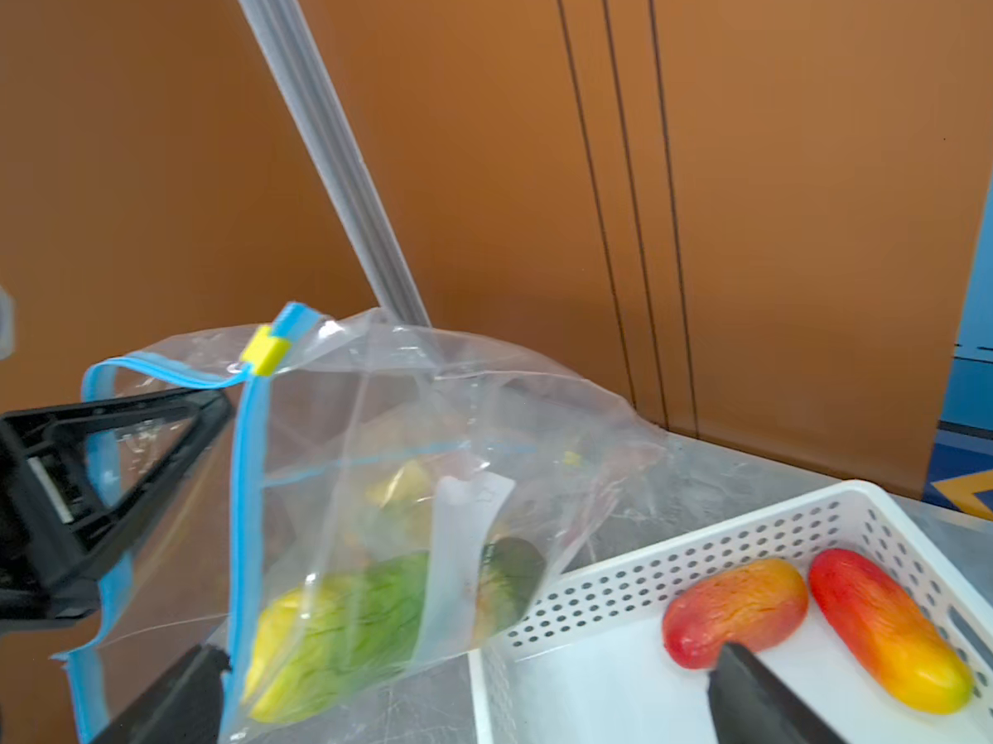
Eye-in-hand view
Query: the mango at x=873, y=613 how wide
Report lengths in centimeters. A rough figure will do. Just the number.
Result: 5
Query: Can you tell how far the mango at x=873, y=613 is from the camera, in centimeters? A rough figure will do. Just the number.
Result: 40
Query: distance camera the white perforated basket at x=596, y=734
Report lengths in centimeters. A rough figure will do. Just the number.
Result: 44
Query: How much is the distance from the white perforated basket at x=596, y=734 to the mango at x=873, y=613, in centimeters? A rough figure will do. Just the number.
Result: 22
